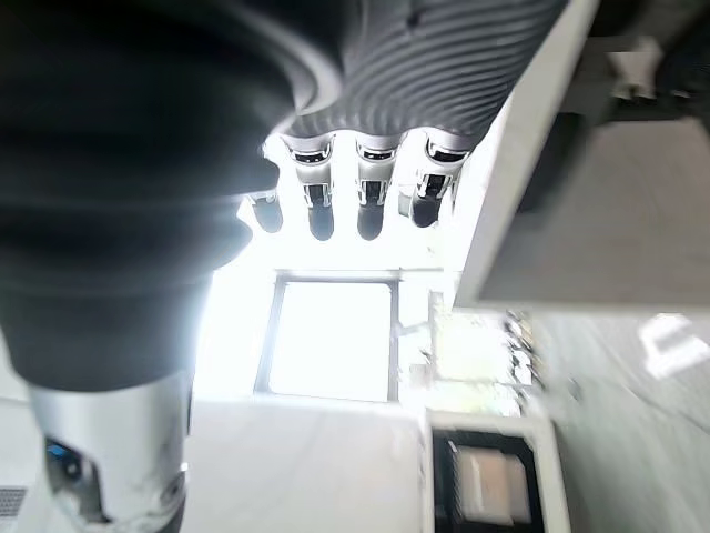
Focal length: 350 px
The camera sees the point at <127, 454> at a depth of 65 mm.
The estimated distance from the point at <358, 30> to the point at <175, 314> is 58 mm.
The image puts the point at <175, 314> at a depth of 61 mm.
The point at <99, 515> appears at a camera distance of 68 mm.
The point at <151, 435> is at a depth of 66 mm.
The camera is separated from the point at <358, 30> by 59 mm.
